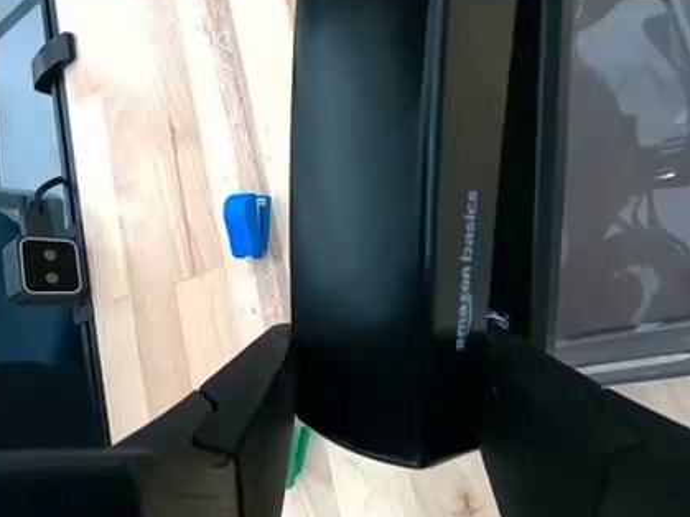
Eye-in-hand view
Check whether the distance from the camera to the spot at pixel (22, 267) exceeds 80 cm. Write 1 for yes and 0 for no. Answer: 0
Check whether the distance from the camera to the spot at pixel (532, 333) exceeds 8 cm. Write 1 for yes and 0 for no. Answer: 1
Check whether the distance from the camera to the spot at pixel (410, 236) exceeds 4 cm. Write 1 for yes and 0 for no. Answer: 1
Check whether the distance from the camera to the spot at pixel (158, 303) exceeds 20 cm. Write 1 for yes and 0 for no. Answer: 1
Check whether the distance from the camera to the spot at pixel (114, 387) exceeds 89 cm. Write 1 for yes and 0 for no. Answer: 0
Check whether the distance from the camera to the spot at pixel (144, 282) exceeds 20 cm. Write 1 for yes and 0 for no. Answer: 1
